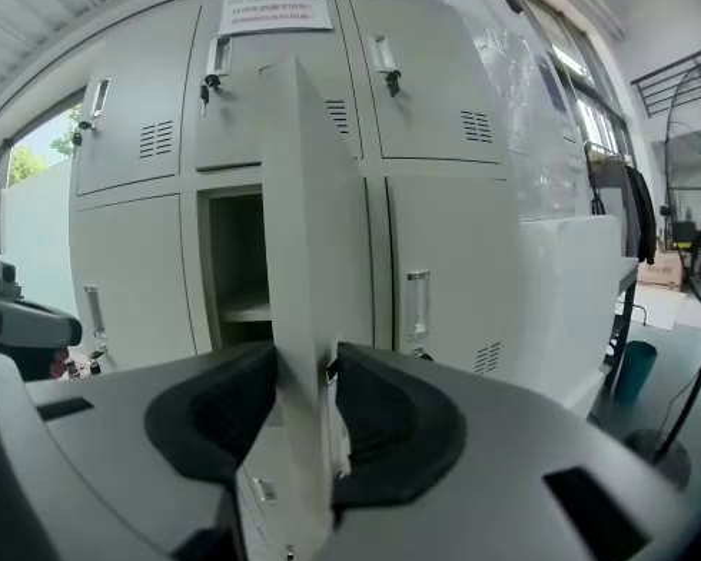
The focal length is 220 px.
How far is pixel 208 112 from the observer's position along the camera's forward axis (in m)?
0.222

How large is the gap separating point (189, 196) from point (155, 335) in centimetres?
24.7

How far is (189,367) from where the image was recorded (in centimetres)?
6.2

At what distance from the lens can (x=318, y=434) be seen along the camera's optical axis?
0.120 meters

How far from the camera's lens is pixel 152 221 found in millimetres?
244

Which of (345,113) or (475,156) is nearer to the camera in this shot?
(345,113)

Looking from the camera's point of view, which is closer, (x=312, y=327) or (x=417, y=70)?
(x=312, y=327)

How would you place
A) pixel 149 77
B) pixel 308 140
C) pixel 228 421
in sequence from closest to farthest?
pixel 228 421 → pixel 308 140 → pixel 149 77

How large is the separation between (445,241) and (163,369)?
1.234 ft

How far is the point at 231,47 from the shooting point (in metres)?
0.199

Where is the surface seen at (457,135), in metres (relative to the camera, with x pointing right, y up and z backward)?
(0.204, 0.250, -0.326)

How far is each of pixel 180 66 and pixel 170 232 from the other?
316mm

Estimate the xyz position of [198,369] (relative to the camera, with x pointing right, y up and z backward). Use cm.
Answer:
(-5.0, -3.3, -6.2)

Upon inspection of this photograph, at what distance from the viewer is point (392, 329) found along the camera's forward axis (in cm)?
35.8

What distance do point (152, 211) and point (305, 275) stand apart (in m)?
0.338

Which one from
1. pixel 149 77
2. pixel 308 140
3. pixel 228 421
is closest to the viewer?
pixel 228 421

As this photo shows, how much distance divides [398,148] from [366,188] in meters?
0.089

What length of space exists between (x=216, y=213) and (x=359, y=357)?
14.60 inches

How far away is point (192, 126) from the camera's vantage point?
0.228m

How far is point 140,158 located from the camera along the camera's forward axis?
0.216 meters

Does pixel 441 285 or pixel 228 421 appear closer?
pixel 228 421

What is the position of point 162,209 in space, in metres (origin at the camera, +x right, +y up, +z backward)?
(-0.291, 0.102, -0.245)

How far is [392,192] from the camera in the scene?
0.315 m
